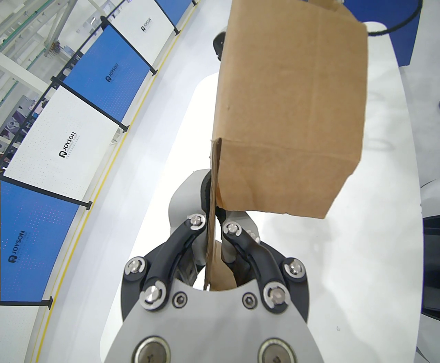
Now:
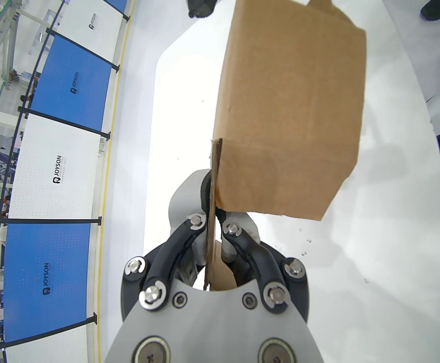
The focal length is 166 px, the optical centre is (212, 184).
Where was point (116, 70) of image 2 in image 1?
[153, 74]
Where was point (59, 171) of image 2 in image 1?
[69, 146]
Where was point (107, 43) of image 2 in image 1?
[152, 47]
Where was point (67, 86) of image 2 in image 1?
[103, 73]
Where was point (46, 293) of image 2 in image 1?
[12, 260]
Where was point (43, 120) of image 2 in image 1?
[71, 95]
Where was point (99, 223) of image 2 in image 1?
[87, 207]
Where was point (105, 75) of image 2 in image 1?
[142, 74]
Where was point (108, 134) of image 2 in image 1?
[126, 127]
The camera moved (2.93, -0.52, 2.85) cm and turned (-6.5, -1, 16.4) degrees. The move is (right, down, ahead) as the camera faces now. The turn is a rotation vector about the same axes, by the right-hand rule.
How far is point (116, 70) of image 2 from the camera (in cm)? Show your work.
Match in image 1: (153, 74)
Lens distortion: too large to triangulate
Estimated depth ≈ 276.8 cm
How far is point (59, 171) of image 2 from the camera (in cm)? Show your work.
Match in image 1: (69, 146)
Lens distortion: too large to triangulate
Estimated depth ≈ 204.4 cm
